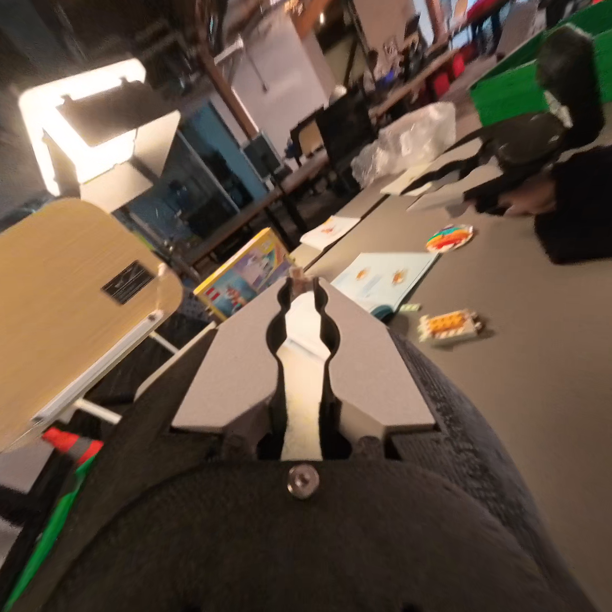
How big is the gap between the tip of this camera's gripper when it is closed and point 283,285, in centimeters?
3.2

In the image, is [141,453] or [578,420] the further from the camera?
[578,420]

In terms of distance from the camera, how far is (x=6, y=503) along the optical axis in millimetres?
1005

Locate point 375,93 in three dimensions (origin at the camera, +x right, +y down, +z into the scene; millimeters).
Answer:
(881, -2675, 3234)

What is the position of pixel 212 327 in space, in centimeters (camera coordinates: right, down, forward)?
(-25.7, 6.0, 70.8)

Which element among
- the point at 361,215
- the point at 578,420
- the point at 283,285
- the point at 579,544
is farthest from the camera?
the point at 361,215

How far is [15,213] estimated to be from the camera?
4124mm

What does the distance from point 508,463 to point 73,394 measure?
50.1 cm

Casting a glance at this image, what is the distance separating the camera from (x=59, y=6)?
8.242ft

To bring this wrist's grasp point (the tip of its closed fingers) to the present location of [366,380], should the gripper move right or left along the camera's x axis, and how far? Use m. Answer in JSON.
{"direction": "right", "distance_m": 0.018}

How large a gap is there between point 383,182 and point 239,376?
83.6cm

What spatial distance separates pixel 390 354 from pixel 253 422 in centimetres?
4.8

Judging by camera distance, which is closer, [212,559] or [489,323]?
[212,559]

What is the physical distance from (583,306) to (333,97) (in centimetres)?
360.1

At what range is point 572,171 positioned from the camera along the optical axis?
0.287 m

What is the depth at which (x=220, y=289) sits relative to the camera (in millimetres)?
488

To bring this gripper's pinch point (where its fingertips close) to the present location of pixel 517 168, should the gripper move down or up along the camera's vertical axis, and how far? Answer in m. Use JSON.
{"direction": "up", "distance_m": 0.135}

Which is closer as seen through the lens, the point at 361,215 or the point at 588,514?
the point at 588,514

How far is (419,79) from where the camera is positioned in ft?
8.329

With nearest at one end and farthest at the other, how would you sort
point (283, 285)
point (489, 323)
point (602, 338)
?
point (283, 285)
point (602, 338)
point (489, 323)

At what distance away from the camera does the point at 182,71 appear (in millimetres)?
4188

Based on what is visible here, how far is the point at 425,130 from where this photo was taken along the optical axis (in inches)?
24.22

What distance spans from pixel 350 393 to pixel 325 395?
0.267m

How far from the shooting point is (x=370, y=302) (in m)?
0.371

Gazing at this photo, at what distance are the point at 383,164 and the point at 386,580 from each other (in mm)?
885

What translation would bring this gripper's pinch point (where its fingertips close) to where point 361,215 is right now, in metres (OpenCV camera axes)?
(0.147, -0.224, 0.531)

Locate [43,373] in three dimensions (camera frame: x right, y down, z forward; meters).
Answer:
(-0.380, 0.098, 0.371)
